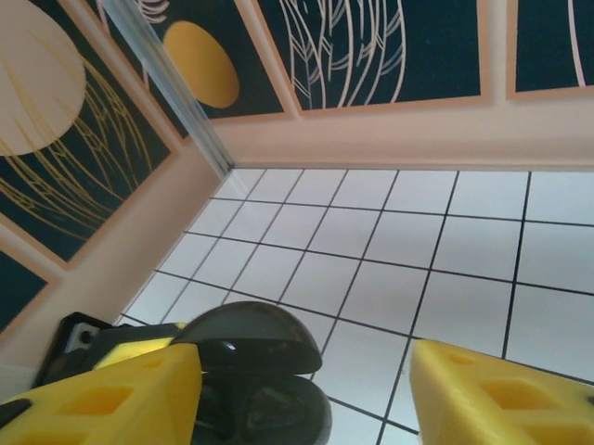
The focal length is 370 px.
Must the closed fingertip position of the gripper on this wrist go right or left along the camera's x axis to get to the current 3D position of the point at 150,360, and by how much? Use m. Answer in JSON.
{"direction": "left", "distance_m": 0.034}

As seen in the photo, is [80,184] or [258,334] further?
[80,184]

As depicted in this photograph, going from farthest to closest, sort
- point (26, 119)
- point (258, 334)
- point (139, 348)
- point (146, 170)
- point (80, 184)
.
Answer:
point (146, 170) → point (80, 184) → point (26, 119) → point (139, 348) → point (258, 334)

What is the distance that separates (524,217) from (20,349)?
802mm

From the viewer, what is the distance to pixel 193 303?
0.620 meters

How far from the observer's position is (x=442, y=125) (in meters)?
0.585

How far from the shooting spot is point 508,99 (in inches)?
20.00

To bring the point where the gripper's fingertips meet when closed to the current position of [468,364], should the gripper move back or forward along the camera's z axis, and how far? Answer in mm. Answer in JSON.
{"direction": "back", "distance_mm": 18}

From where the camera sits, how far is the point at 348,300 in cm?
50.9

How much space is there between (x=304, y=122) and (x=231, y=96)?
0.166 m

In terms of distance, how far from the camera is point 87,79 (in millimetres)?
650

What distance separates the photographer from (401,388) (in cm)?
40.7

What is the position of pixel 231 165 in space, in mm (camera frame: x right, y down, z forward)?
(-163, -153, 920)

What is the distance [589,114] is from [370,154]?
12.90 inches

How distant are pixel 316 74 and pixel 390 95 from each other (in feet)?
0.424

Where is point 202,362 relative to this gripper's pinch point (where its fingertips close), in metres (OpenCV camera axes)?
(-0.028, 0.004, 0.009)

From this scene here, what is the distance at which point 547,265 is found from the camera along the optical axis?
0.436 metres

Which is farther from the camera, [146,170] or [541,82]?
[146,170]

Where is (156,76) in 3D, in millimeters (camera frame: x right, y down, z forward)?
(-288, -308, 748)

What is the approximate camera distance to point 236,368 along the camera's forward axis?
103 millimetres

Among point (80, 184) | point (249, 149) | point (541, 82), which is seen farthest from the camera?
point (249, 149)

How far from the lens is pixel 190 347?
0.288 ft

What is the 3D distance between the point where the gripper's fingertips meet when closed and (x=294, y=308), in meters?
0.451

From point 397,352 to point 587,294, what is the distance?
216mm

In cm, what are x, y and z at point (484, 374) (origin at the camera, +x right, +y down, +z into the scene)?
(3.7, 2.9, 7.1)

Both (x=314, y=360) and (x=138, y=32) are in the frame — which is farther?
(x=138, y=32)

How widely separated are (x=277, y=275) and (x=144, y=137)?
0.420 m
